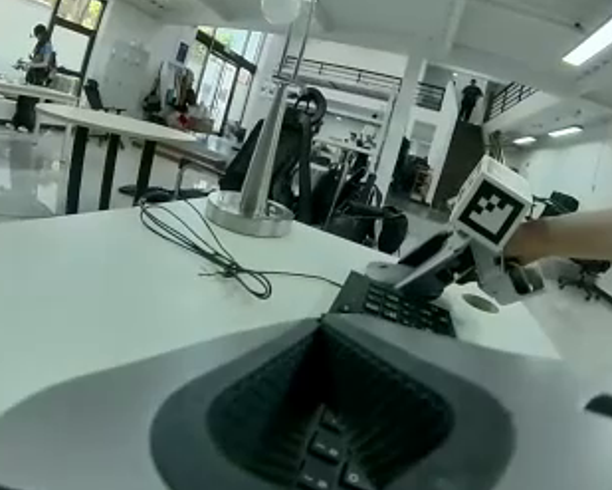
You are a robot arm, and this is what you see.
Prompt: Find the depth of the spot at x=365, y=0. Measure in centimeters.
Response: 289.2 centimeters from the camera.

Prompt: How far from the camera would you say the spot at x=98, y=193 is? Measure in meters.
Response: The spot at x=98, y=193 sits about 2.349 meters away.

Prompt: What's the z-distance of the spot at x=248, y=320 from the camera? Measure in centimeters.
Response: 27.7 centimeters.

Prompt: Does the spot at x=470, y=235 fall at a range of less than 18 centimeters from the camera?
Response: No.

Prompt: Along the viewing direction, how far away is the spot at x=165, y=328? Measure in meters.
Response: Roughly 0.232 meters from the viewpoint.

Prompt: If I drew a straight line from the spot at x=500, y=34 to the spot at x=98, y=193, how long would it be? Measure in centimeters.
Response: Looks like 485.8 centimeters.

